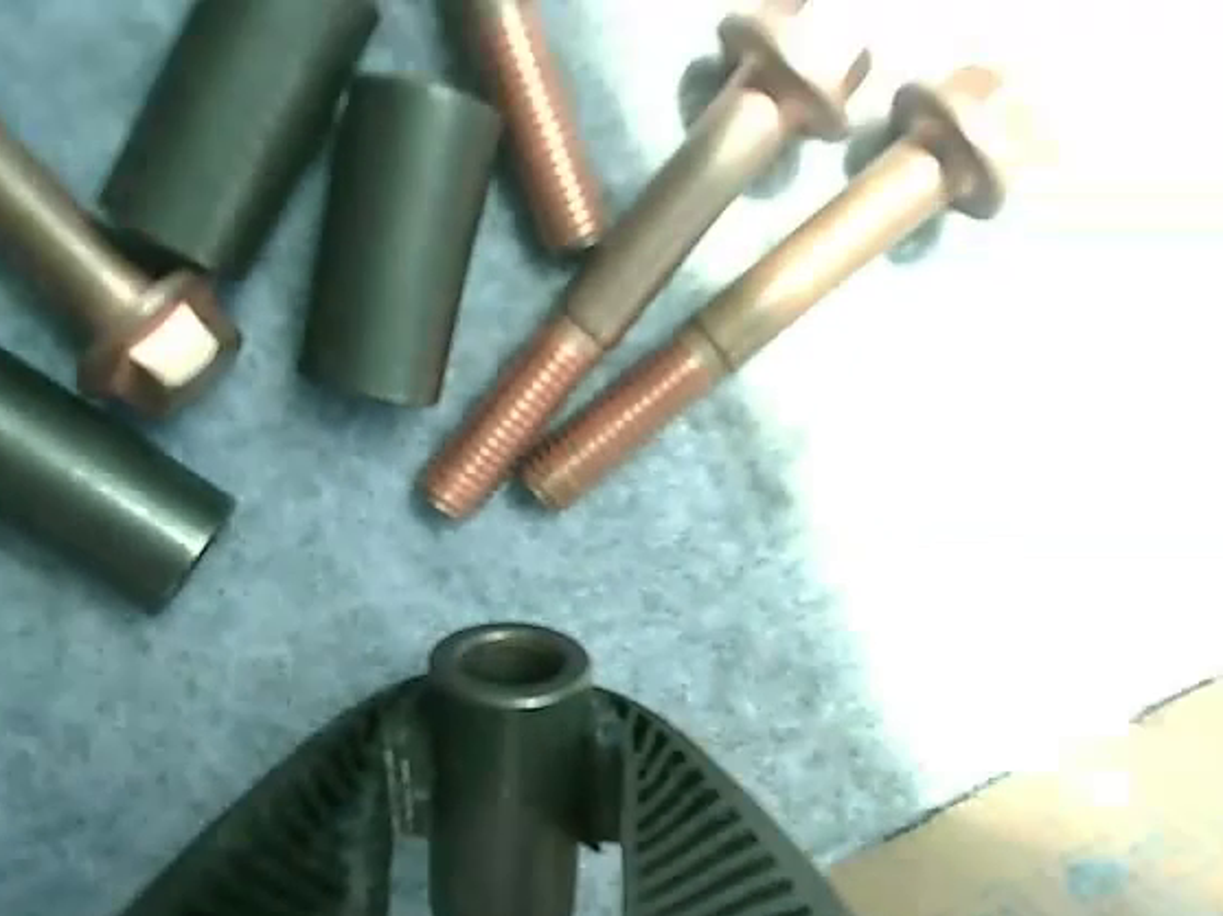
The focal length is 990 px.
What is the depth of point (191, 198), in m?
0.11
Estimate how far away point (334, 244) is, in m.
0.11
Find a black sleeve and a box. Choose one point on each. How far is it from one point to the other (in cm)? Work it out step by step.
Black sleeve: pixel (503, 781), depth: about 11.1 cm
Box: pixel (1057, 877), depth: about 13.5 cm
Difference in the image plane: about 7.6 cm
Depth difference = 13.5 - 11.1 = 2.4 cm
Total distance = sqrt(difference in the image plane^2 + depth difference^2) = sqrt(7.6^2 + 2.4^2) = 8.0 cm
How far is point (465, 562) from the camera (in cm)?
13.7
